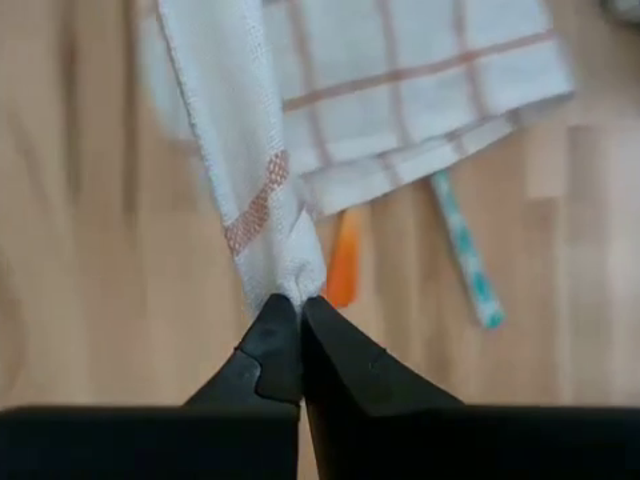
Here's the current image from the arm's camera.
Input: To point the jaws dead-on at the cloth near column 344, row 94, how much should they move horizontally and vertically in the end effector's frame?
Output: Right by 4.0 cm, then up by 4.6 cm.
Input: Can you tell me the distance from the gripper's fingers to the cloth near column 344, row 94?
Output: About 18.8 cm.
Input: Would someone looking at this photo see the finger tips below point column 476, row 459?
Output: No.
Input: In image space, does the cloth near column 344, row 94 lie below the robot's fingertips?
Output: No.
